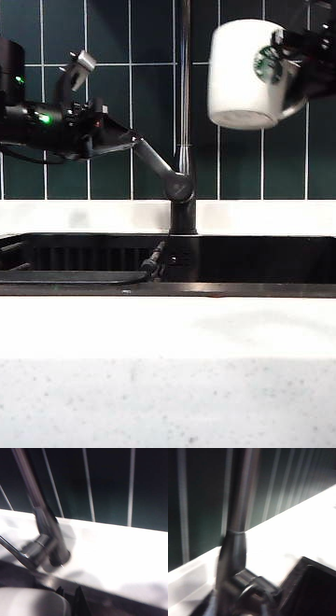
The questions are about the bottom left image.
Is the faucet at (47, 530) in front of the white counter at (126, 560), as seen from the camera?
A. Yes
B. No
A
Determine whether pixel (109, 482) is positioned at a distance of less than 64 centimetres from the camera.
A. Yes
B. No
A
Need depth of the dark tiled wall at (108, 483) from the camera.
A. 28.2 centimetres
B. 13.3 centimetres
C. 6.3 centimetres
A
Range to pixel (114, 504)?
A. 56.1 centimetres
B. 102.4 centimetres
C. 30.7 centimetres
C
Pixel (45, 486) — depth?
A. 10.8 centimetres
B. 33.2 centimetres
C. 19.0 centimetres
B
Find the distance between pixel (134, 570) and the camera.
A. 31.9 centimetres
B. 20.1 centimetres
A
